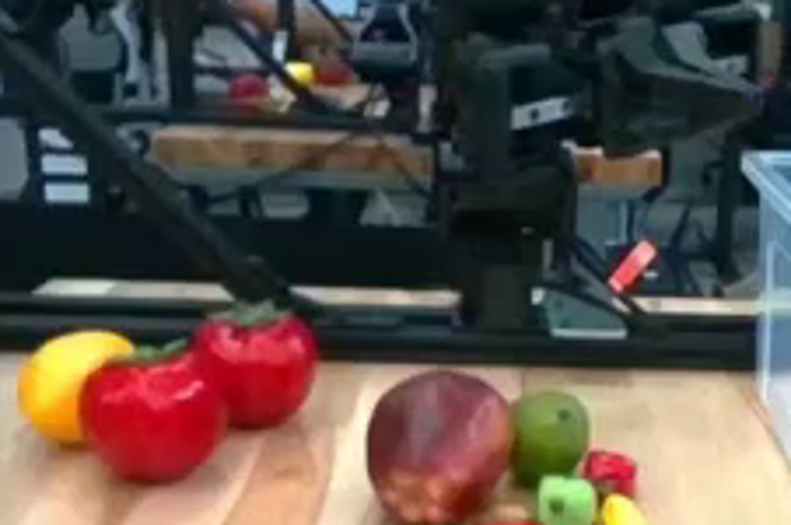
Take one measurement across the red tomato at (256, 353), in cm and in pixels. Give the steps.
True span ≈ 6.3 cm
Edge pixels: (231, 313), (293, 411)
Span in the image = √((293 - 231)² + (411 - 313)²) = 116 px
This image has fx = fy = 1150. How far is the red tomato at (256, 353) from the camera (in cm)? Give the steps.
Depth = focal length × true span / span in the image = 1150 × 6.3 / 116 = 62.5 cm
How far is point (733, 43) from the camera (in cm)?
61.9
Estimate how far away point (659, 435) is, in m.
0.660
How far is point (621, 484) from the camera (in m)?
0.554
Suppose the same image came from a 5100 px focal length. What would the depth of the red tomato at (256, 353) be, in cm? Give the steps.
Depth = focal length × true span / span in the image = 5100 × 6.3 / 116 = 277.0 cm
